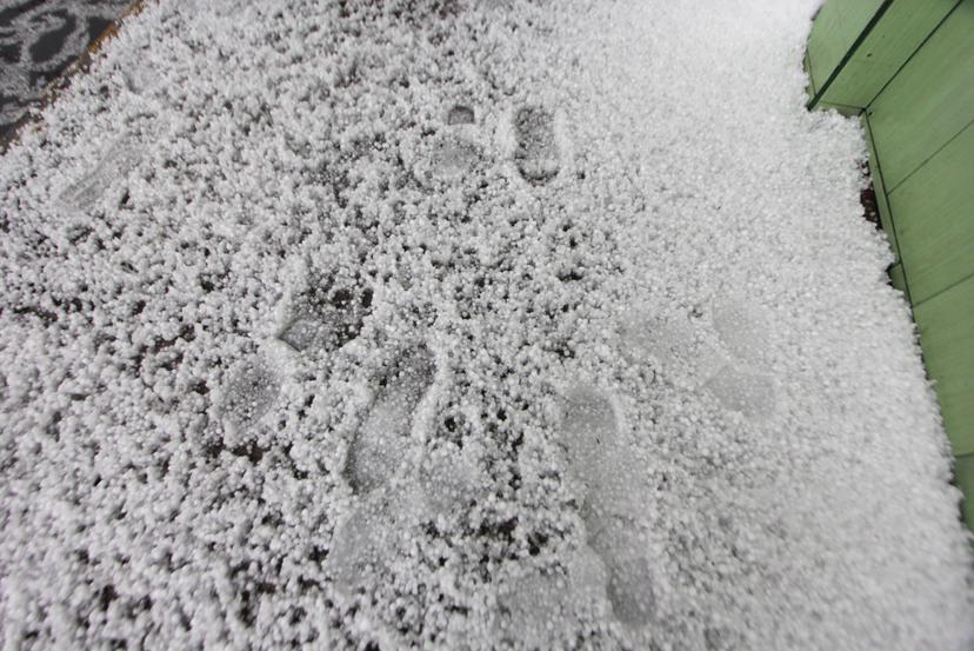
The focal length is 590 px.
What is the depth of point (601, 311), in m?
0.706
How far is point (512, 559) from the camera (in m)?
0.602
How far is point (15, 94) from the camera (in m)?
0.956
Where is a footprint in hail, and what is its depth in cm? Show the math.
Position in the image: (378, 477)
Endpoints: (354, 592), (411, 347)
Size in pixels = sqrt((411 - 354)^2 + (592 - 347)^2) = 252 px
Actual size ≈ 27.0 cm
Depth = focal length * actual size / size in pixels = 590 * 27.0 / 252 = 63.2 cm
